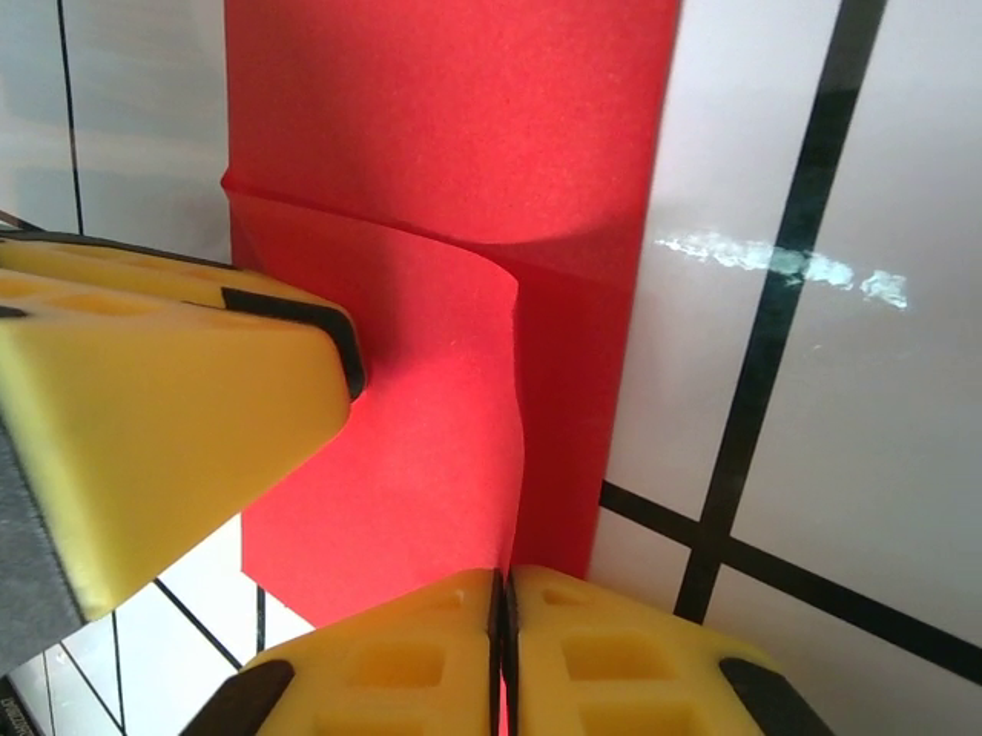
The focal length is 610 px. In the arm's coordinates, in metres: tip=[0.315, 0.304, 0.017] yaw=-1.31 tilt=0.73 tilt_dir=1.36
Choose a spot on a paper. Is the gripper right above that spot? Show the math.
Paper: pixel (459, 138)
Spot straight below the gripper: (524, 584)
Error right in the picture: about -0.008 m
Error up in the picture: about 0.070 m
Picture right, in the arm's axes = (cos(yaw), sin(yaw)) = (cos(-1.31), sin(-1.31)) = (0.258, -0.966)
Picture up, in the arm's axes = (-sin(yaw), cos(yaw)) = (0.966, 0.258)
Move = error right * picture right + error up * picture up = -0.008 * (0.258, -0.966) + 0.070 * (0.966, 0.258) = (0.066, 0.026) m
New position = tip + move = (0.315, 0.304) + (0.066, 0.026) = (0.381, 0.330) m
Distance to move = sqrt(0.066^2 + 0.026^2) = 0.071 m
Lined up (within 0.02 m)? 0.071 >= 0.02, so no
